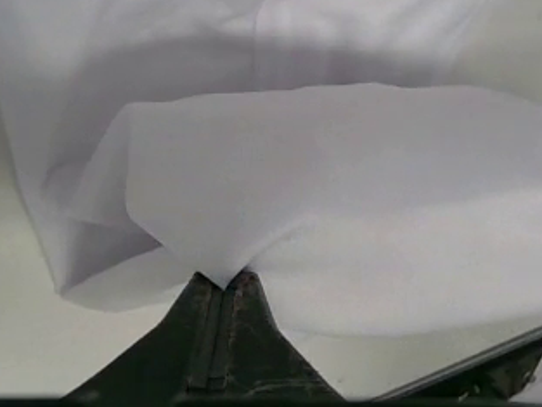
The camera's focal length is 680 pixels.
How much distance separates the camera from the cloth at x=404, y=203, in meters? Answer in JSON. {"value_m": 0.166}
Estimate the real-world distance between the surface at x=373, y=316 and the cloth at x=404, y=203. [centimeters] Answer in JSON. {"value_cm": 3.0}
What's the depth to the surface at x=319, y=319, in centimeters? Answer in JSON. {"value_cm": 16.3}
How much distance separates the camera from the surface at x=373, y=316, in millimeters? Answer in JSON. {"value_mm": 172}
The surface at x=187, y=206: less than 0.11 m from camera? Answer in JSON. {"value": false}
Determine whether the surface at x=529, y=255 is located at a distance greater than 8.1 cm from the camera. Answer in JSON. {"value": true}
